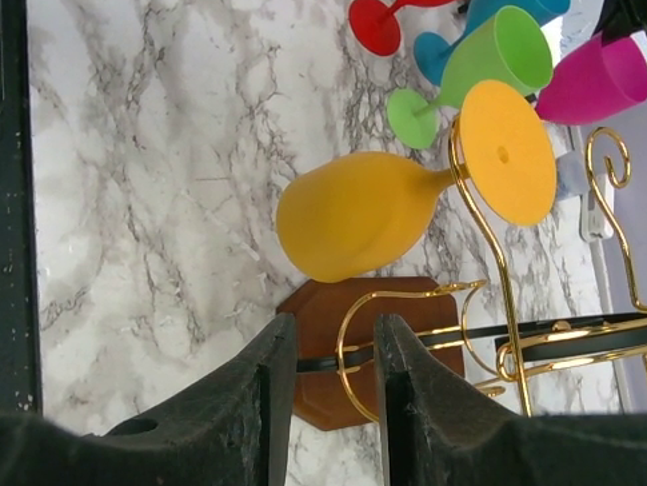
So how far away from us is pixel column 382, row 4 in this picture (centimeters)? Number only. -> 62.9
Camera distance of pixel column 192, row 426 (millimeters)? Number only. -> 74
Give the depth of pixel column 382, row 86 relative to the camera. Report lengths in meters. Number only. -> 0.605
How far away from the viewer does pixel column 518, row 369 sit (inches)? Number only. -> 9.5
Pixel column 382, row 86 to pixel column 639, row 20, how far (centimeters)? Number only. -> 26.6
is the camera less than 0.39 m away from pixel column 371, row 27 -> no
